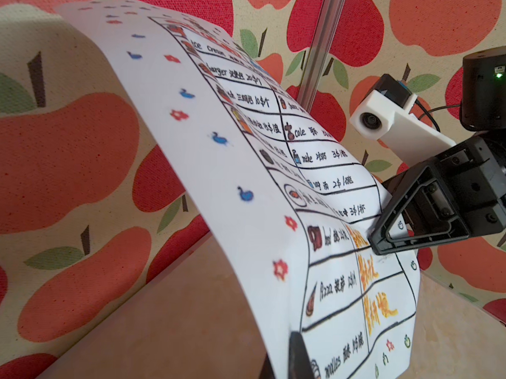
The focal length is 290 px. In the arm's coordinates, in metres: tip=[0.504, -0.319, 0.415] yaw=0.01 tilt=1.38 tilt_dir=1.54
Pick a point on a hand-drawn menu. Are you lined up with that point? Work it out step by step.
Hand-drawn menu: at (289, 200)
Where the gripper would land if it went straight down: (286, 345)
Gap right in the image ≈ -0.004 m
Gap up in the image ≈ 0.042 m
Image right, in the arm's axes = (cos(yaw), sin(yaw)) = (cos(0.01), sin(0.01)) = (1.000, 0.010)
Image up, in the arm's axes = (-sin(yaw), cos(yaw)) = (-0.010, 1.000)
Move = gap right * image right + gap up * image up = -0.004 * (1.000, 0.010) + 0.042 * (-0.010, 1.000) = (-0.004, 0.042) m
Goal = tip + move = (0.504, -0.319) + (-0.004, 0.042) = (0.500, -0.277) m
Distance to move = sqrt((-0.004)^2 + 0.042^2) = 0.042 m
Lined up (within 0.02 m)? 0.042 >= 0.02, so no
